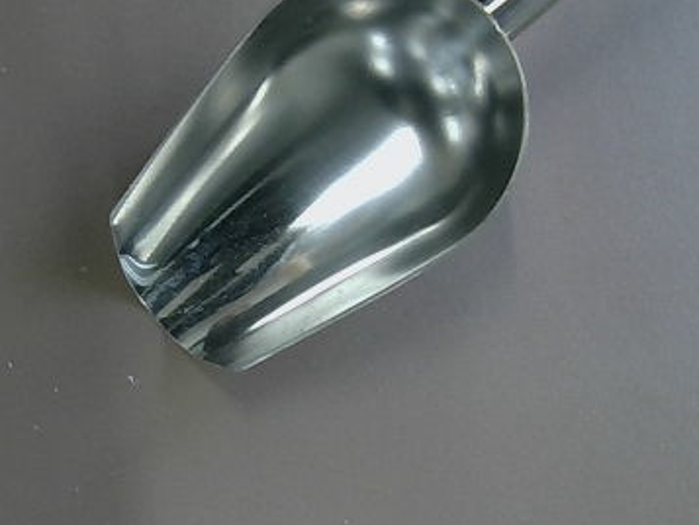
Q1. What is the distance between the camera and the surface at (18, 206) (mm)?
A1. 319

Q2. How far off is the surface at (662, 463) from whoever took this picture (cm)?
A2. 33.1

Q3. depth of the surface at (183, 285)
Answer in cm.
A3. 30.9

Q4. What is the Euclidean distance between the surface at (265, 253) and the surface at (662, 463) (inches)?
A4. 6.3

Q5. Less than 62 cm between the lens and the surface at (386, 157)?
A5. Yes.

